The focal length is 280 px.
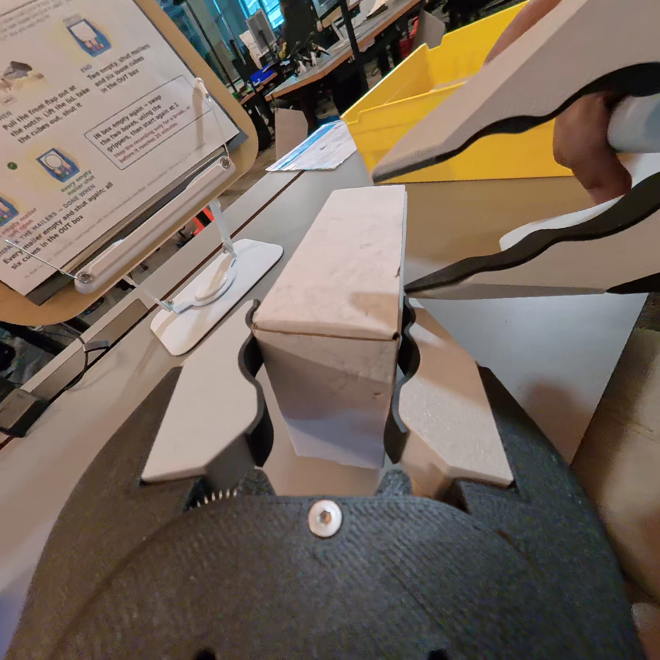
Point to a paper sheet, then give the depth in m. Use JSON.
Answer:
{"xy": [314, 150], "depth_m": 0.682}

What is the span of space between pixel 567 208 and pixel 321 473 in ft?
1.028

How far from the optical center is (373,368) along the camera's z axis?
101 mm

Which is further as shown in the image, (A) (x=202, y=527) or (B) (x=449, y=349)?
(B) (x=449, y=349)

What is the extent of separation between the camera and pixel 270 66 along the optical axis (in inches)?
140.15

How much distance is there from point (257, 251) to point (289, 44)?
10.679 ft

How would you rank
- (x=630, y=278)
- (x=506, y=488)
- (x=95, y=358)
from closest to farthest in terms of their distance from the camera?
(x=506, y=488), (x=630, y=278), (x=95, y=358)

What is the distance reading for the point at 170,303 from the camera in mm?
438

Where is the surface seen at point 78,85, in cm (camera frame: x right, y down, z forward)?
(-24.1, -23.4, 26.5)

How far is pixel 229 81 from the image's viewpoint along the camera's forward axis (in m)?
4.850

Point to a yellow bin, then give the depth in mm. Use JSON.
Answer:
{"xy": [406, 109], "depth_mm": 312}

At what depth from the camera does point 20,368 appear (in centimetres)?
245.7

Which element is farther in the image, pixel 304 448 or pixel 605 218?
pixel 304 448

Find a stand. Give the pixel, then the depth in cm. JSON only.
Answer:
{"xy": [165, 219], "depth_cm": 29.0}

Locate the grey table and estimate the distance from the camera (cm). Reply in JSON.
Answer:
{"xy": [518, 357], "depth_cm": 19.3}

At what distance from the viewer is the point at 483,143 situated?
295 millimetres

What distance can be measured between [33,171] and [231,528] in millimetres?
371

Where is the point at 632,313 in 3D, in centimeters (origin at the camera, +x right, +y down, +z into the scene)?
(19.6, -1.1, 17.9)

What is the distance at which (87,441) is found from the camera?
34.8cm

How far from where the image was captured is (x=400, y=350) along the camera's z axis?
112mm

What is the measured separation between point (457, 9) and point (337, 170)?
12.479 feet
